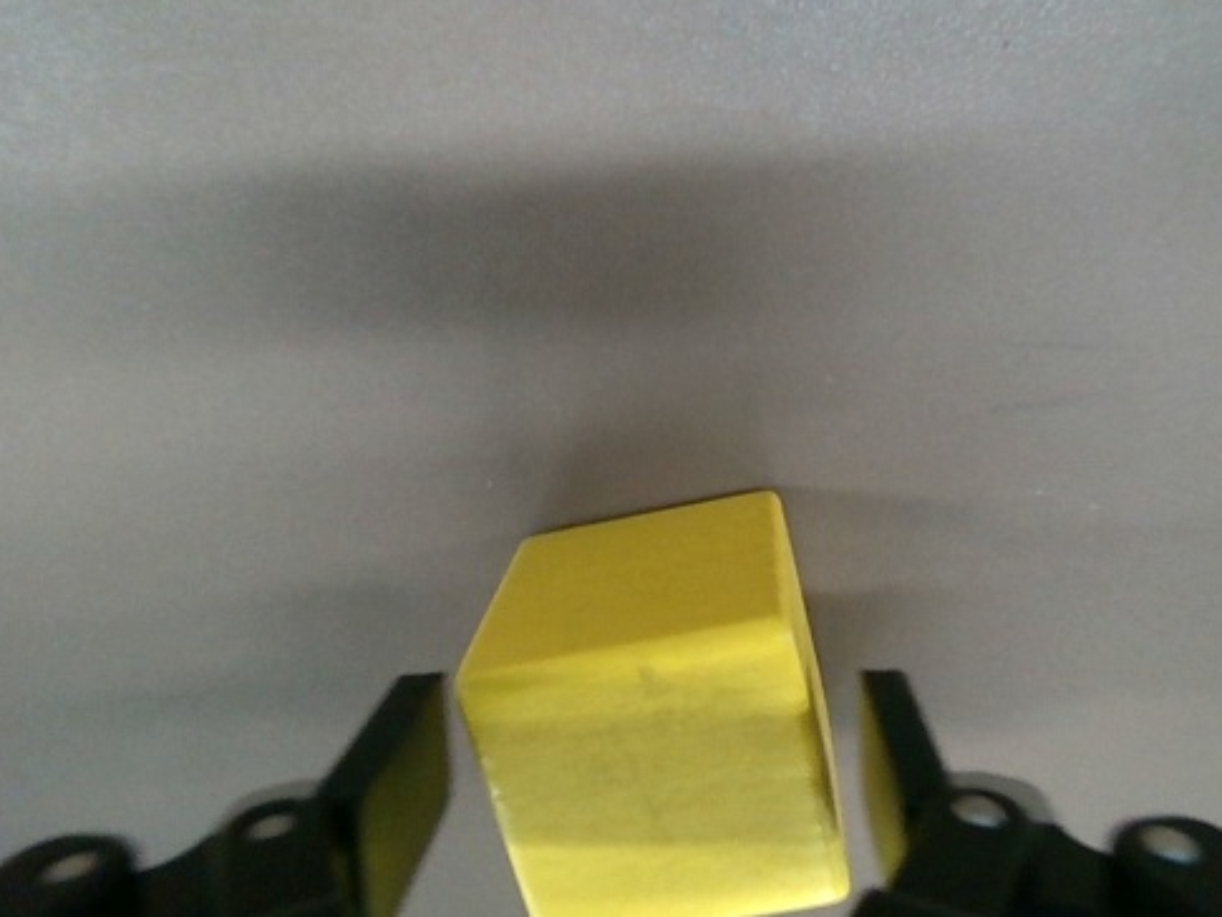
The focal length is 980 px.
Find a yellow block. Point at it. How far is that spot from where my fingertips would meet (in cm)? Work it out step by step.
Where the fingertips would meet: at (652, 711), depth ≈ 16.4 cm
Yellow block: at (641, 686), depth ≈ 13.0 cm
Forward = object depth − fingertip depth = 13.0 − 16.4 = -3.4 cm
Right of the fingertips ≈ 0.1 cm
Down from the fingertips ≈ -1.6 cm
Straight-line distance = √(forward² + right² + down²) = √((-3.4)² + 0.1² + (-1.6)²) = 3.8 cm
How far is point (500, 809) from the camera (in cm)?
13.6
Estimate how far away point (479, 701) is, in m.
0.132
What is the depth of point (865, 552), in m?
0.178
